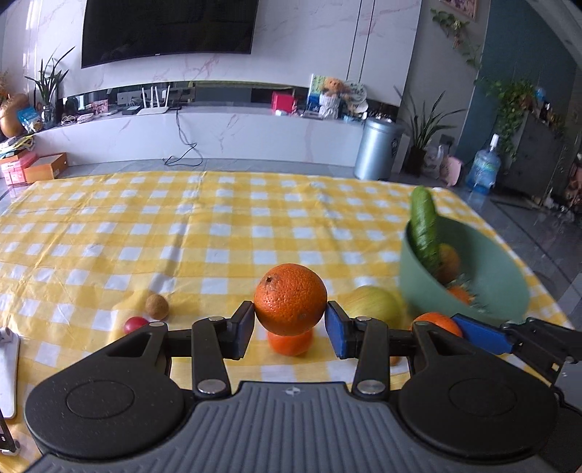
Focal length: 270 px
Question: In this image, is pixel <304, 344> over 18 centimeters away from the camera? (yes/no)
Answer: yes

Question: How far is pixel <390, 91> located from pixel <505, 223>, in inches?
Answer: About 53.8 inches.

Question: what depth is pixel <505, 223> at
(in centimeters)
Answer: That's 164.1 centimeters.

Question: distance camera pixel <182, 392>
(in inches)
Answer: Maybe 2.2 inches.

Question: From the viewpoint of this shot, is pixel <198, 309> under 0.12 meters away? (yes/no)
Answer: no

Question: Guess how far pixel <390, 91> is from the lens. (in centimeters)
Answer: Close to 175.0 centimeters.

